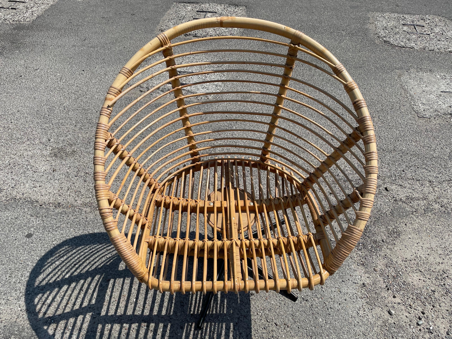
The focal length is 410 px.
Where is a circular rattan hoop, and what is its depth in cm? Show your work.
Position in the image: (234, 159)
Edge pixels: (94, 157), (376, 166)
Size in the image = √((376 - 94)² + (166 - 157)²) = 282 px
Real size ≈ 71.0 cm
Distance from the camera = focal length × real size / size in the image = 410 × 71.0 / 282 = 103.2 cm
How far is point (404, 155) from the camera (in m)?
1.404
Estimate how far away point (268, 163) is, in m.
1.103
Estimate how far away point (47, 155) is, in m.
1.368
